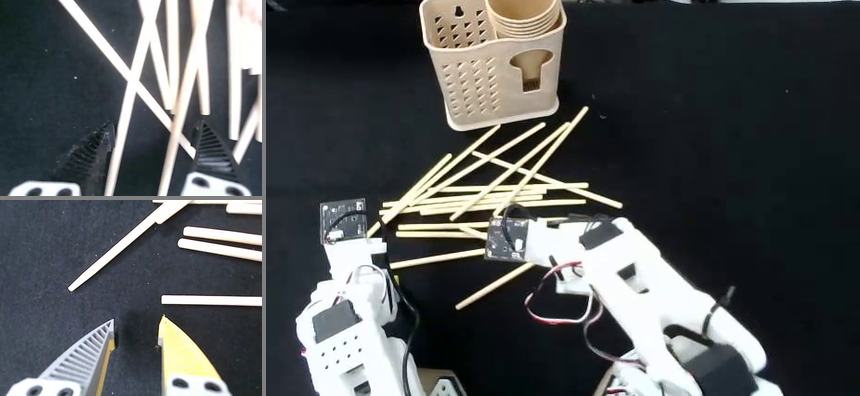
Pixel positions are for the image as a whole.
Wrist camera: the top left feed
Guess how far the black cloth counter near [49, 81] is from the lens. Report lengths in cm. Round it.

11 cm or so.

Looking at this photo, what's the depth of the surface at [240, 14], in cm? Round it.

Somewhere near 11 cm.

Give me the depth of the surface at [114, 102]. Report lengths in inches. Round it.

That's 5 in.

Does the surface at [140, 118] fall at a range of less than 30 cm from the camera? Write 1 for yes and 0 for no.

1

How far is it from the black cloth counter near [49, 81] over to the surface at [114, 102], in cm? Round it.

Close to 4 cm.

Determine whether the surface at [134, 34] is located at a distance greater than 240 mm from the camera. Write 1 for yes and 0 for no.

0

